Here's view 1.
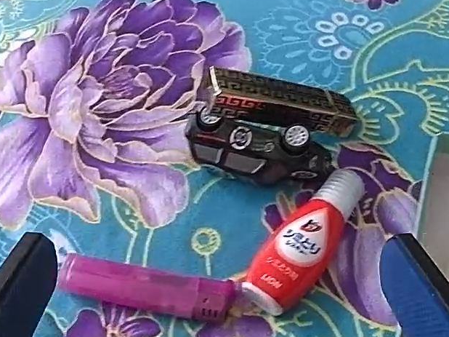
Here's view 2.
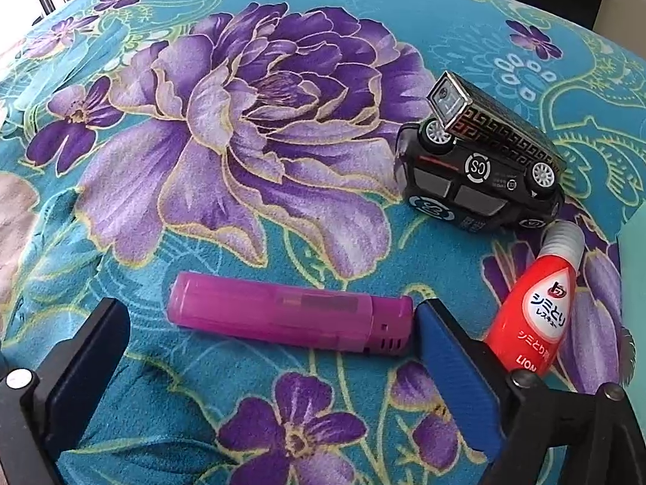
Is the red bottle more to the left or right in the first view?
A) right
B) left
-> A
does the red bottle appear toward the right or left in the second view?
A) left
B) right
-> B
